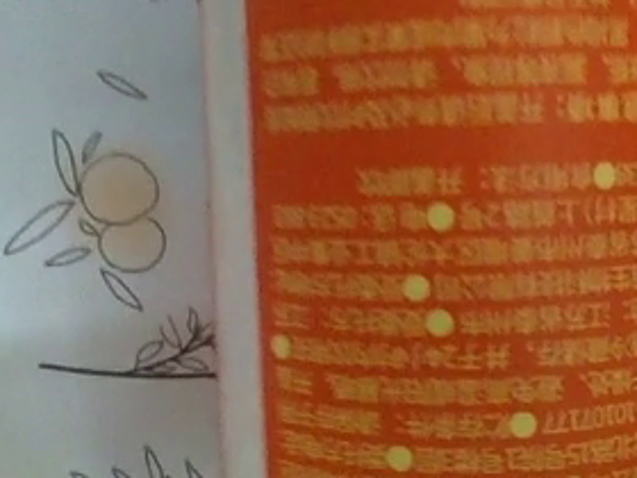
(1) Could you estimate how far the spot at pixel (296, 192) is from the camera?
(A) 40 mm (B) 162 mm (C) 80 mm
Solution: C
(2) What's the 3D distance the spot at pixel (10, 367) to the spot at pixel (381, 205)?
(A) 101 mm (B) 66 mm (C) 154 mm (D) 43 mm
Solution: B
(3) What's the straight distance from the spot at pixel (335, 5) over to the orange-label bottle seen at (467, 237)?
(A) 12 mm (B) 23 mm
Solution: B
(4) How far from the camera would you say the orange-label bottle seen at (467, 237) is?
(A) 74 mm (B) 47 mm (C) 30 mm
Solution: A
(5) Along the viewing direction, how far away is the spot at pixel (381, 205)?
(A) 51 mm (B) 76 mm
Solution: B
(6) What depth does the camera see the spot at pixel (10, 367) at?
(A) 120 mm (B) 82 mm (C) 253 mm (D) 174 mm
Solution: A
(7) Does the spot at pixel (144, 12) sit beyond the 300 mm mark from the camera?
(A) No (B) Yes
Solution: A
(8) distance camera the spot at pixel (94, 110)
(A) 121 mm (B) 261 mm
Solution: A
